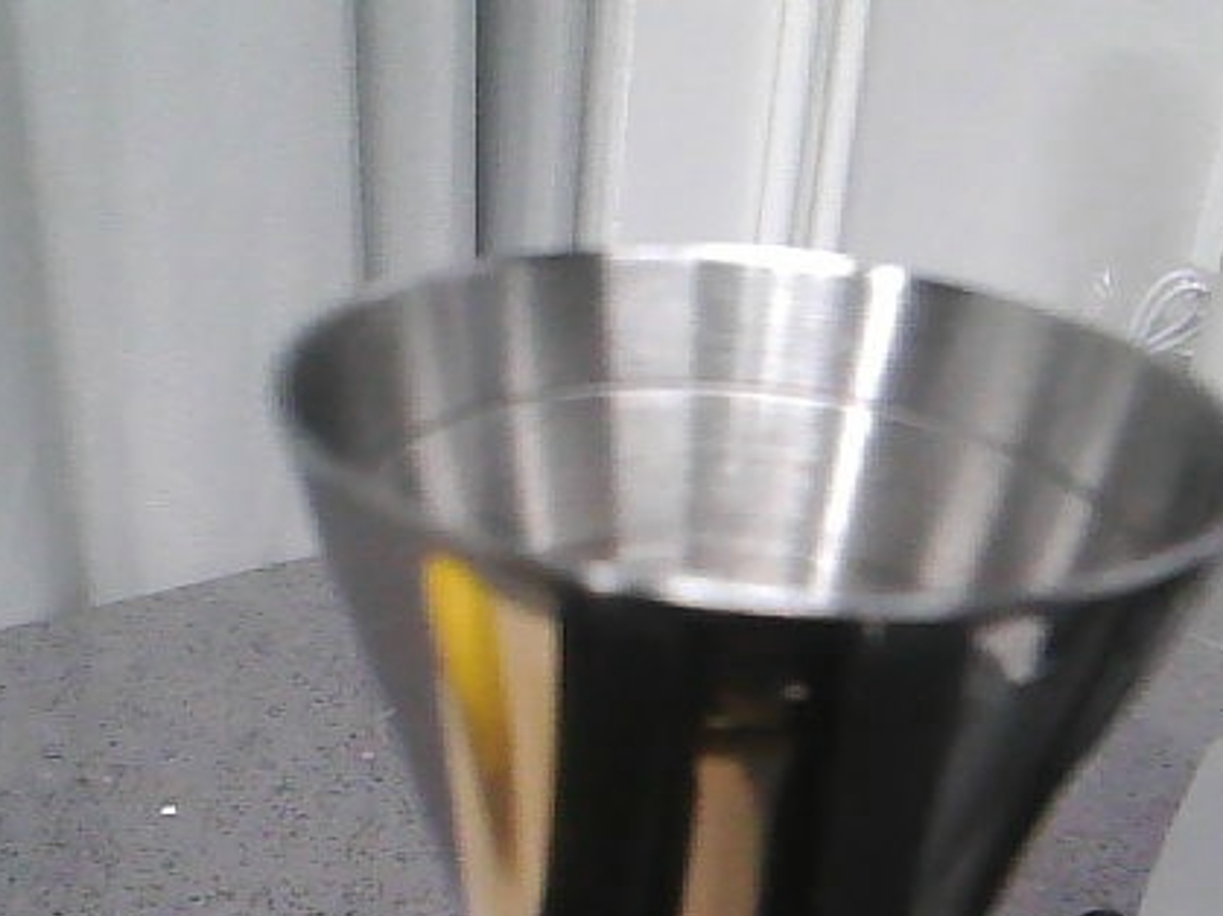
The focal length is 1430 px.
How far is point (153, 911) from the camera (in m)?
0.443
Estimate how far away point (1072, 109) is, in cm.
101.2
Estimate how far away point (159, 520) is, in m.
0.654
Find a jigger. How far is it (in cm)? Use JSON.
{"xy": [757, 567], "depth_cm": 10.7}
